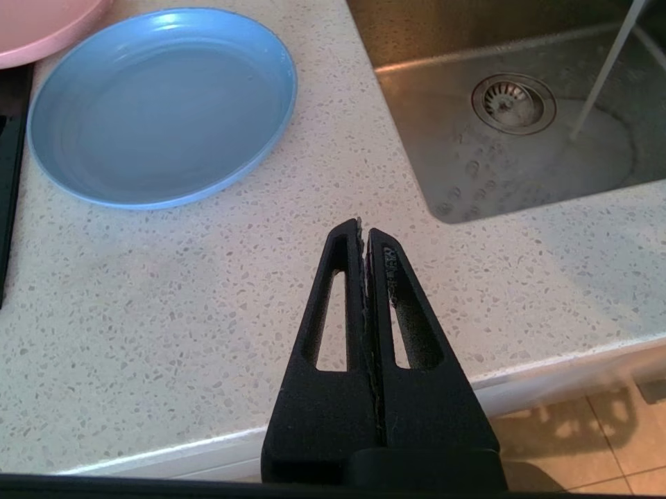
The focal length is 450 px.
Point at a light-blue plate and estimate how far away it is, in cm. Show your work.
Position in the image: (158, 118)
Endpoints: (28, 142), (295, 76)
Size in pixels = sqrt((295 - 28)^2 + (142 - 76)^2) = 275 px
Actual size ≈ 19.6 cm
Distance from the camera = focal length * actual size / size in pixels = 450 * 19.6 / 275 = 32.1 cm
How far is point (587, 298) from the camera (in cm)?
26.3
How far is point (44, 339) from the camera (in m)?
0.271
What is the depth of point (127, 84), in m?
0.363
